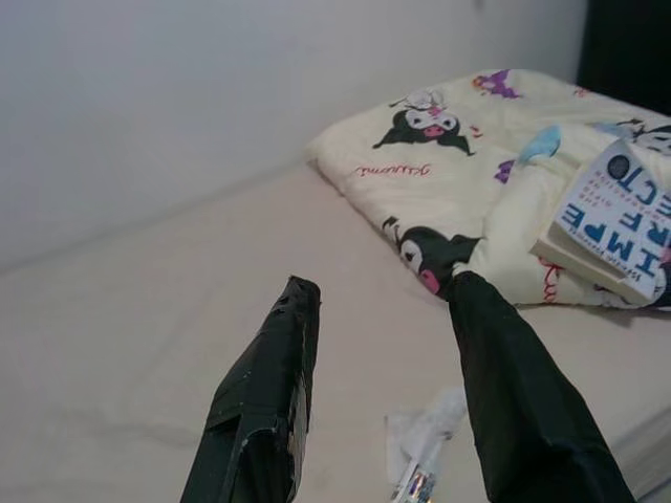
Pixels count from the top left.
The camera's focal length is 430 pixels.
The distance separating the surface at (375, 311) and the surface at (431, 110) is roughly 21.8 in.
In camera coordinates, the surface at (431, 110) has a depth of 38.8 in.
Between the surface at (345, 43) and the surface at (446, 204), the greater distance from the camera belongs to the surface at (345, 43).
